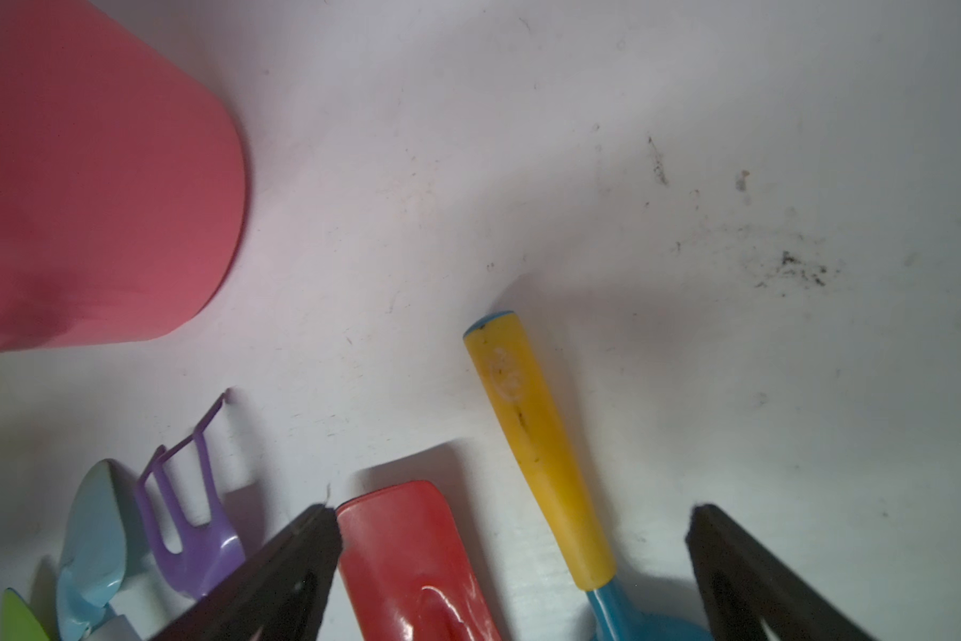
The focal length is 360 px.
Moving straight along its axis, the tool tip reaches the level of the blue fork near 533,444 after 4 centimeters.
